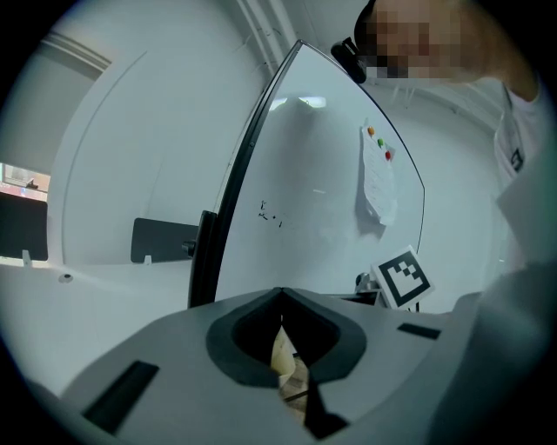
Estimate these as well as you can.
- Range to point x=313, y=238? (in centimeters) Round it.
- About 25 centimeters.
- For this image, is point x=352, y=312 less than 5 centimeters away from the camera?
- Nope.
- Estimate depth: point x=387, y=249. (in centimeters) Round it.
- Roughly 39 centimeters from the viewpoint.
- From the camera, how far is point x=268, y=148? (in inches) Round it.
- About 8 inches from the camera.
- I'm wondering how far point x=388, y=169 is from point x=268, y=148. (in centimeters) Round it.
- Close to 43 centimeters.
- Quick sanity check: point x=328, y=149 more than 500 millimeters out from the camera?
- Nope.
